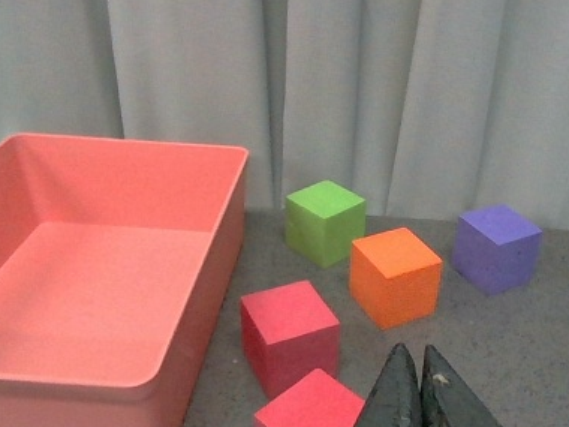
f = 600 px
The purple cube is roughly 8.1 centimeters across.
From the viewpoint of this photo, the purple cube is 56.3 centimeters away.
